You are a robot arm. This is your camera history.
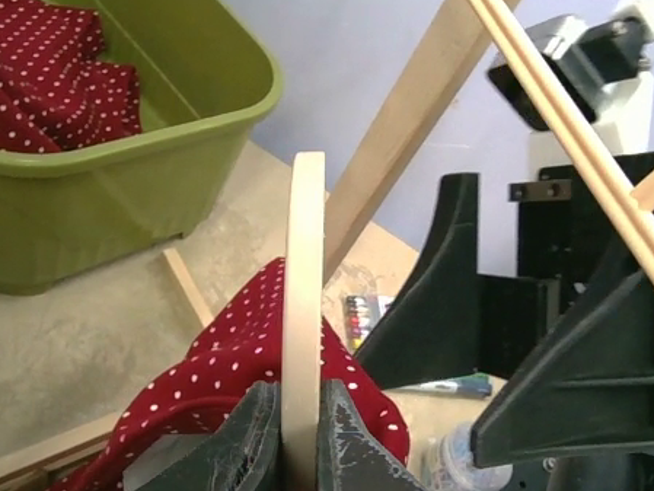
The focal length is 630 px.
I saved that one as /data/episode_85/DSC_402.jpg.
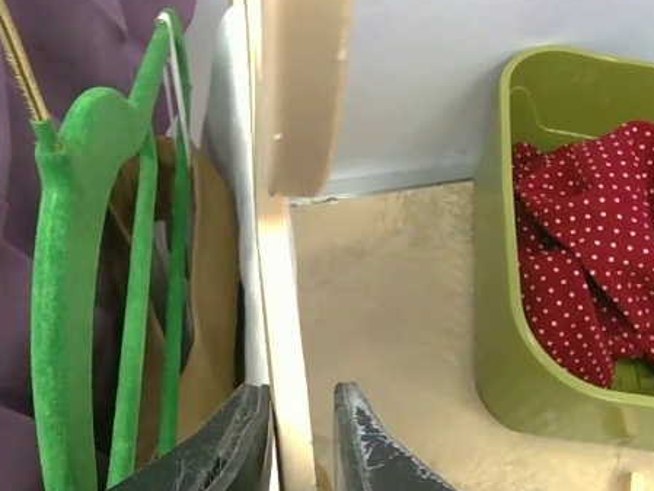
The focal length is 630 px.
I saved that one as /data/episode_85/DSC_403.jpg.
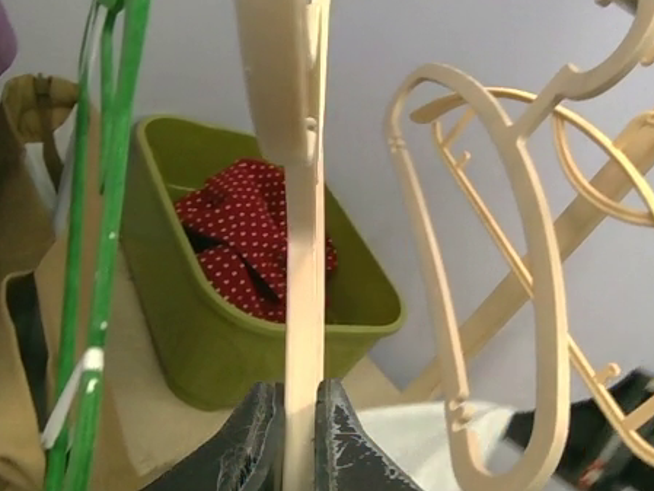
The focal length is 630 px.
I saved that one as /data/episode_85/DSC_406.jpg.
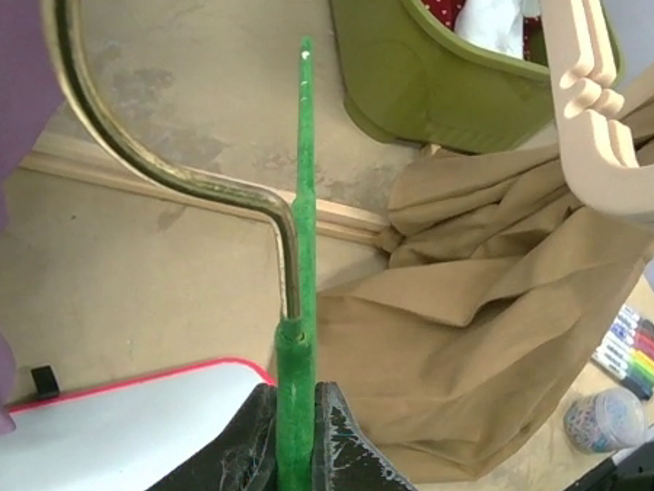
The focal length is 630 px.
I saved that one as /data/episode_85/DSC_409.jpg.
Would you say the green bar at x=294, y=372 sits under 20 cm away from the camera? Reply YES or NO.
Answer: YES
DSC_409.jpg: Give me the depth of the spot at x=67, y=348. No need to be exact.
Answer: 46 cm
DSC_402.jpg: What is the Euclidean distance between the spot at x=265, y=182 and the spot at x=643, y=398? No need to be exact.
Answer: 52 cm
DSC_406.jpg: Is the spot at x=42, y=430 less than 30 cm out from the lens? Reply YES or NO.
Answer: YES
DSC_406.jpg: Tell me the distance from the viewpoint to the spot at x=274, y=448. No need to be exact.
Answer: 10 cm
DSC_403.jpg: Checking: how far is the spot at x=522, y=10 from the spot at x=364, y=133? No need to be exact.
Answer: 20 cm
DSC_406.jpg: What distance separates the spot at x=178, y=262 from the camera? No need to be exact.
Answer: 65 cm
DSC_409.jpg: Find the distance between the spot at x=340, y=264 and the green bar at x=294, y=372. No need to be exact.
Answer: 49 cm
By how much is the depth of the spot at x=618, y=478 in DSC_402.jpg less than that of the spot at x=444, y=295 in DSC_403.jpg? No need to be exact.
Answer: 26 cm
